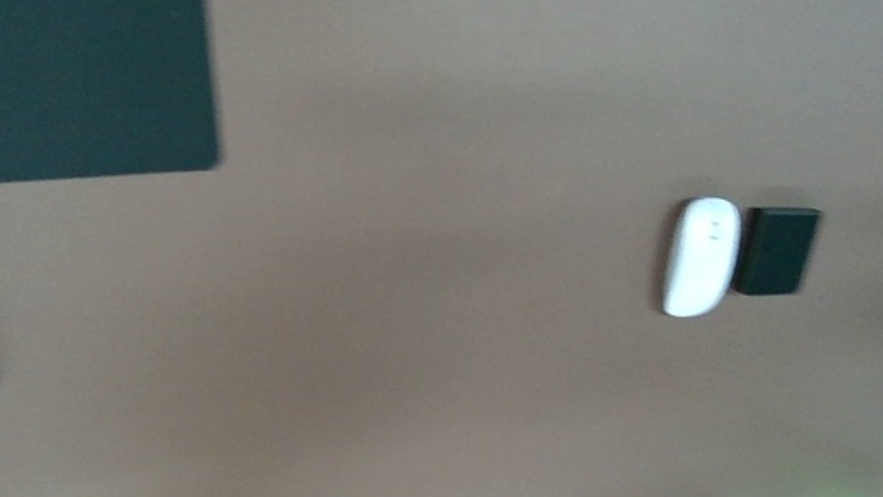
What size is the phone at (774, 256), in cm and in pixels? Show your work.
Real span ≈ 8.3 cm
Endpoints: (767, 294), (785, 208)
Span in pixels = √((785 - 767)² + (294 - 208)²) = 88 px
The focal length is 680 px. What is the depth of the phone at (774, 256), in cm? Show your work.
Distance = focal length · real span / span in pixels = 680 · 8.3 / 88 = 64.1 cm
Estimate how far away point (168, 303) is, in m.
0.51
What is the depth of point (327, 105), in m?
0.49
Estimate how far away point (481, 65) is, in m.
0.51
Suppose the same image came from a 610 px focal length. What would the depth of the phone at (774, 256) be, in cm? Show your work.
Distance = focal length · real span / span in pixels = 610 · 8.3 / 88 = 57.5 cm
